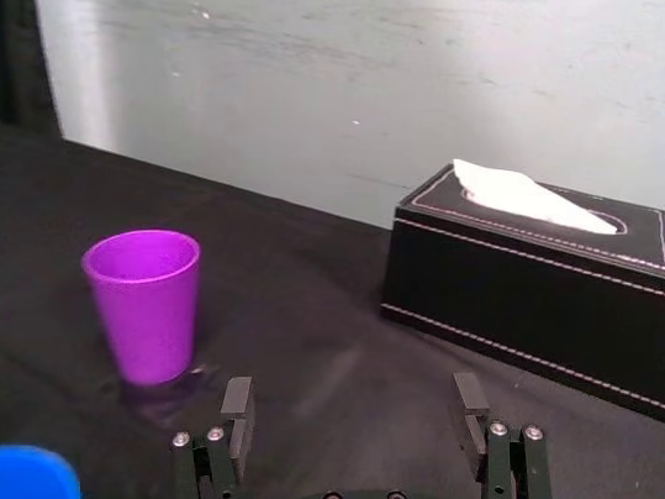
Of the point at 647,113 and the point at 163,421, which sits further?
the point at 647,113

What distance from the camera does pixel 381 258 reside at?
46.5 cm

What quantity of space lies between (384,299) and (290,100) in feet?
1.79

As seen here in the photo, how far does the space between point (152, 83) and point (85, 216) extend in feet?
1.85

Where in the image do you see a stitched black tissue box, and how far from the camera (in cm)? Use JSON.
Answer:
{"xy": [539, 278], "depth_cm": 30.8}

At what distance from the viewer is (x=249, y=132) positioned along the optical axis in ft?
2.93

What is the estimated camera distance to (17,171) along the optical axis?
23.77 inches

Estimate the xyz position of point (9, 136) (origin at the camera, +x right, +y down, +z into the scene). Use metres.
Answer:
(-0.496, -0.173, 0.725)

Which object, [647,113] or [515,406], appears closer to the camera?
[515,406]

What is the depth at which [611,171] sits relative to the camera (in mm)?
628

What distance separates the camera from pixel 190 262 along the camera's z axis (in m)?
0.30

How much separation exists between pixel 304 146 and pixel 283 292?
1.612 ft

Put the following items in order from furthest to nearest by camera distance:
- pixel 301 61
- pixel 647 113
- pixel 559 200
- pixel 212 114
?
pixel 212 114 > pixel 301 61 > pixel 647 113 > pixel 559 200

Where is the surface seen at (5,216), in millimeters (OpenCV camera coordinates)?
(-337, -34, 489)

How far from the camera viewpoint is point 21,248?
0.43 m

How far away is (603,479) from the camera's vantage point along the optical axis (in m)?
0.26

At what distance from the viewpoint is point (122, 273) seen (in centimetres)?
30.8

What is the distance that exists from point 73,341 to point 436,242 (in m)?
0.26
